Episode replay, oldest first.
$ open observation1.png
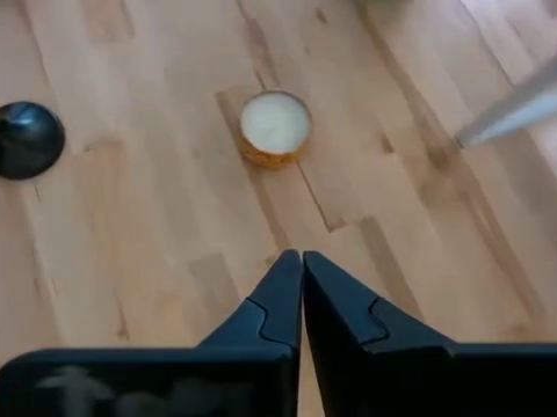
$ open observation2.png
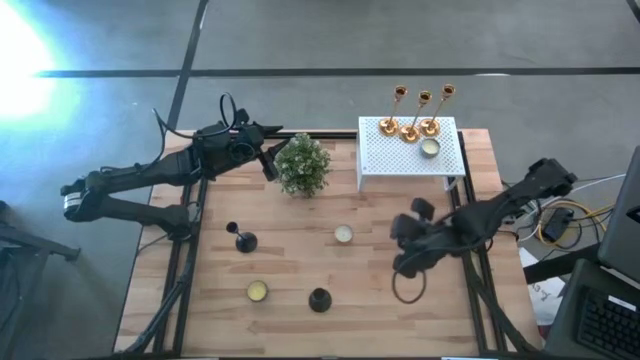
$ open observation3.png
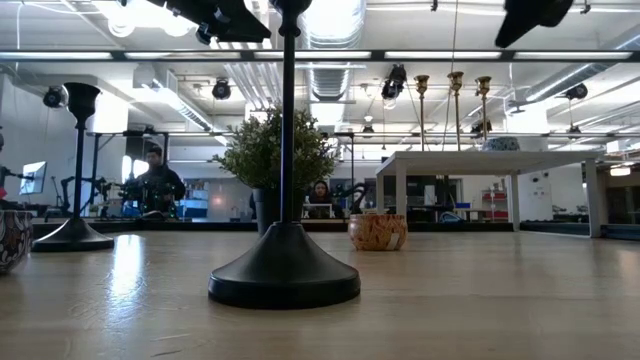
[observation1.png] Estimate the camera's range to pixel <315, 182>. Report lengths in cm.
I'd say 32.8 centimetres.

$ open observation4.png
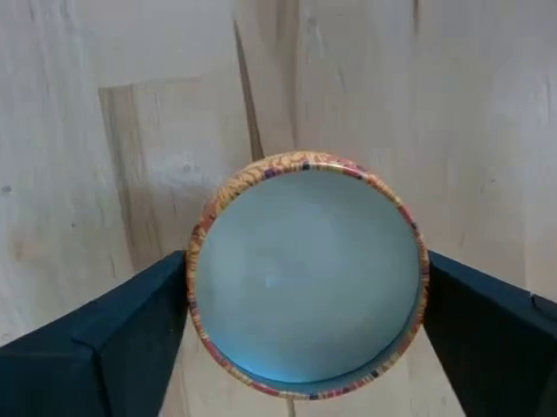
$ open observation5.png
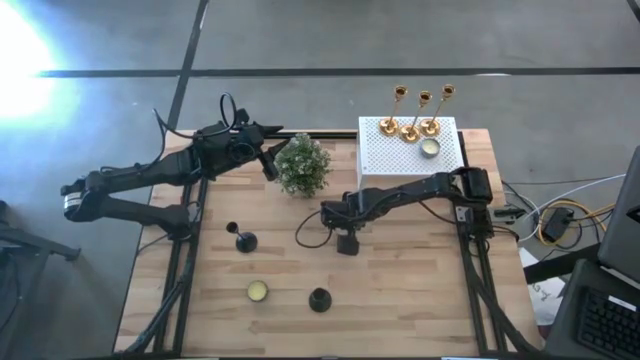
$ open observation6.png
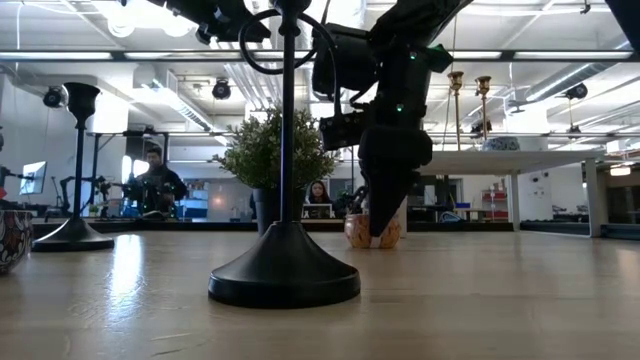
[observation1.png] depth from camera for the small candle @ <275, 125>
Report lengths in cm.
Its depth is about 30.7 centimetres.

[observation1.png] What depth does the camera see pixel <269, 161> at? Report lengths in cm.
The camera is 31.1 centimetres from pixel <269, 161>.

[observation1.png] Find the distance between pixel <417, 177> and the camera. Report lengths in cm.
33.8 centimetres from the camera.

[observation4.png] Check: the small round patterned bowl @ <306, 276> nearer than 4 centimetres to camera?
no

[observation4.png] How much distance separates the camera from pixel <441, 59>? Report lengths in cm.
Its depth is about 12.0 centimetres.

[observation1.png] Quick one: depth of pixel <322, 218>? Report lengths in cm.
32.1 centimetres, roughly.

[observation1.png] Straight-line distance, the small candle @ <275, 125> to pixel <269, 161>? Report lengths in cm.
Straight line: 2.9 centimetres.

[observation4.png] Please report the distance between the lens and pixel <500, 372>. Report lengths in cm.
Depth: 7.5 centimetres.

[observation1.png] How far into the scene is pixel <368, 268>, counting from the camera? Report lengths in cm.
Depth: 31.4 centimetres.

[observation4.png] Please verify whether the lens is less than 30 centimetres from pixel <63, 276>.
yes

